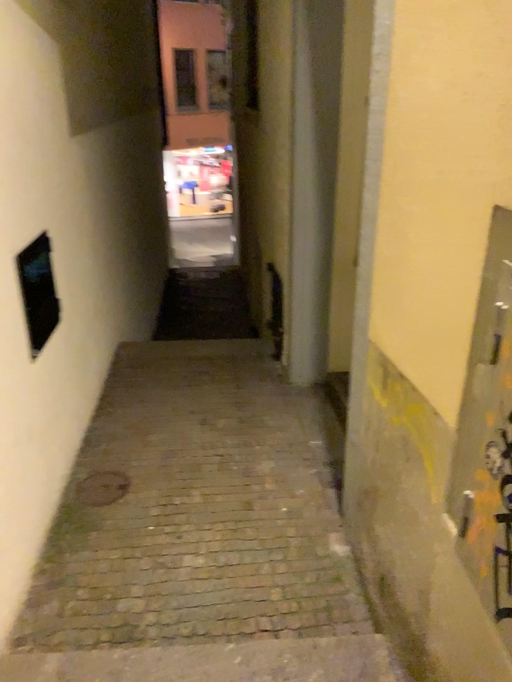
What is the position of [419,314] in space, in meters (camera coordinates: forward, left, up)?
(1.66, -0.48, 0.06)

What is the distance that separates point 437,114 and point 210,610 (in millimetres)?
1988

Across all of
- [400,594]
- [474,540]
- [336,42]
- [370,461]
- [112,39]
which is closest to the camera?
[474,540]

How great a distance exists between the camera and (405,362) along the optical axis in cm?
179

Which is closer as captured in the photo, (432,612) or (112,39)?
(432,612)

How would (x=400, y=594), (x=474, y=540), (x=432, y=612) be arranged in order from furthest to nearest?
1. (x=400, y=594)
2. (x=432, y=612)
3. (x=474, y=540)

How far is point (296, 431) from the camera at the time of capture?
3.54 m

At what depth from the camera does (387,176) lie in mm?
1962

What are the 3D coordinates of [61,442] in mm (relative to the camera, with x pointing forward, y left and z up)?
(2918, 993, -558)

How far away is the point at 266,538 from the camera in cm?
269

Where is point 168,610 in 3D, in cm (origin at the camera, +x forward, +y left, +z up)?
(231, 35, -112)

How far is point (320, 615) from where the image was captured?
224 cm

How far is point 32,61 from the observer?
255cm

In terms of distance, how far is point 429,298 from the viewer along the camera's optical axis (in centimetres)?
157

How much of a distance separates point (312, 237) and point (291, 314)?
62 centimetres

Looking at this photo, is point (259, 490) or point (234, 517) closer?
point (234, 517)

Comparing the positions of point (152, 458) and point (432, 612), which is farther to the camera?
point (152, 458)

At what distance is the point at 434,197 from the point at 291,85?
8.37 feet

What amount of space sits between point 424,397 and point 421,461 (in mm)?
194

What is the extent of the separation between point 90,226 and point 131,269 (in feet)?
3.91

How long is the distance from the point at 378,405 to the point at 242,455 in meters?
1.38

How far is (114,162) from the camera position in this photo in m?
4.51

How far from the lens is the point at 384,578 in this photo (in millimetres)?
2152
